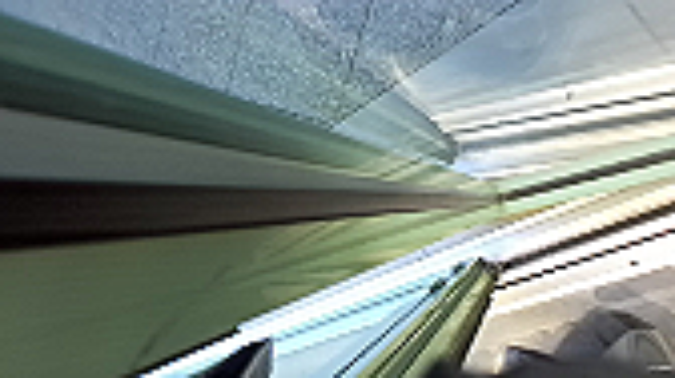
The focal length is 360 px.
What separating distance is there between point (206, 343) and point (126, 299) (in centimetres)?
5.5

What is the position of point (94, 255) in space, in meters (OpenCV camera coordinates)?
(-0.083, 0.023, 0.124)

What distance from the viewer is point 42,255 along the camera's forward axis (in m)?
0.11

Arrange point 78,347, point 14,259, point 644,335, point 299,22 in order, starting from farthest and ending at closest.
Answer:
1. point 299,22
2. point 644,335
3. point 78,347
4. point 14,259

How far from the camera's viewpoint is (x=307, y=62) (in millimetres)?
1098

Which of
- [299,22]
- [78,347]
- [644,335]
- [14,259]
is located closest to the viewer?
[14,259]

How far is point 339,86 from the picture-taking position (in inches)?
42.91

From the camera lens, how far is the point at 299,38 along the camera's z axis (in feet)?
3.51

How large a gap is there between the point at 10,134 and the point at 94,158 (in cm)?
2.2

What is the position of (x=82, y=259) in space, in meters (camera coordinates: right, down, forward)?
(-0.085, 0.024, 0.121)

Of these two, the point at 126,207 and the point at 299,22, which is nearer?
the point at 126,207

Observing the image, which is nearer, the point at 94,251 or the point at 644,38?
the point at 94,251

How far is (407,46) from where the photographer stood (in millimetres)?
967

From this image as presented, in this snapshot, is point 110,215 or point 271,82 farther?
point 271,82

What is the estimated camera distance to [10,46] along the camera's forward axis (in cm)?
12.6

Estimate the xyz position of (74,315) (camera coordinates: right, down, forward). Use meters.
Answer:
(-0.094, 0.045, 0.129)

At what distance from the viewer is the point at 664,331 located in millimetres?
668

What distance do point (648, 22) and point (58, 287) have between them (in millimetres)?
998

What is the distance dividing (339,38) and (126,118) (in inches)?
37.94

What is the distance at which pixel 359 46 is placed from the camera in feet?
3.33

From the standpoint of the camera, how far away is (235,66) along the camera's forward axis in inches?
47.99

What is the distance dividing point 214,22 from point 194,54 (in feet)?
0.45

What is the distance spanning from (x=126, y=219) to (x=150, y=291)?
0.136 feet
